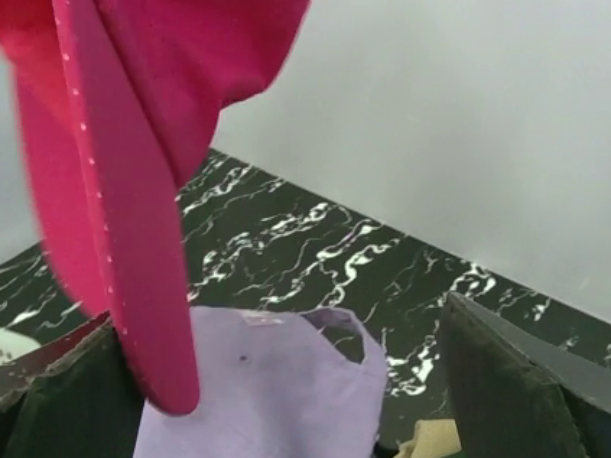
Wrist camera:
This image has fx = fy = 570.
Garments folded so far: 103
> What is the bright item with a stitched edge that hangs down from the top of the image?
It is a piece of fabric, possibly a garment or cloth.
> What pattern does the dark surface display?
White, marble-like veining
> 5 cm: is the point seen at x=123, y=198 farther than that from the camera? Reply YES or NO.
YES
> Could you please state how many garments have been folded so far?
So far, 103 garments have been folded.
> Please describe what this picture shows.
A bright pink-red piece of fabric hangs in the foreground above a dark, white-veined surface, with a lavender item below it, a plain pale wall behind and dark gripper fingers at the lower edges.
